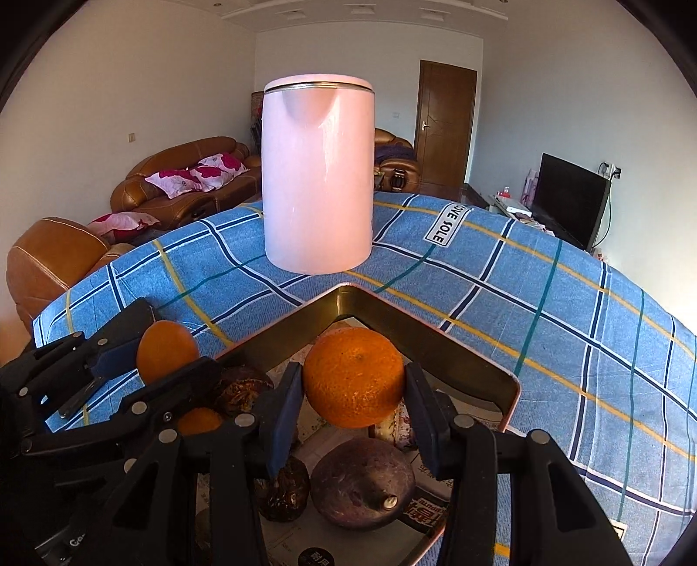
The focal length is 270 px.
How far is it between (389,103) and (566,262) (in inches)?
161.78

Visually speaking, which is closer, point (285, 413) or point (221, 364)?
point (285, 413)

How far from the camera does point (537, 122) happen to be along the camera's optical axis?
1.574 meters

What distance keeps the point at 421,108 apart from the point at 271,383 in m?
4.359

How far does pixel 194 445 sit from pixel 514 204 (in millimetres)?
2316

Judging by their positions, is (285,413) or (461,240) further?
(461,240)

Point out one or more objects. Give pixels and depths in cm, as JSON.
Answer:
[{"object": "door", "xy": [444, 126], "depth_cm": 329.6}]

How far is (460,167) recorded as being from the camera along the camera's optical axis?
12.033 ft

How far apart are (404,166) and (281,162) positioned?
3.102 meters

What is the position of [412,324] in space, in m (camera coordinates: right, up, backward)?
(0.042, -0.017, -0.181)

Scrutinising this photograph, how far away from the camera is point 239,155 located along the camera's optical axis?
9.462ft

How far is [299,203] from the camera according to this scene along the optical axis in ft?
0.837

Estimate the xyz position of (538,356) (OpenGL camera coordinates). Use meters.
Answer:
(0.175, -0.053, -0.203)

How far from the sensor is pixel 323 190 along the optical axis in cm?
24.8

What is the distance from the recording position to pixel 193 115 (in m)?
2.211

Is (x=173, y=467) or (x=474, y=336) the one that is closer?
(x=173, y=467)

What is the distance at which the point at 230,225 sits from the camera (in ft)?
1.112

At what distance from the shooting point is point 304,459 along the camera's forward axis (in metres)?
0.138
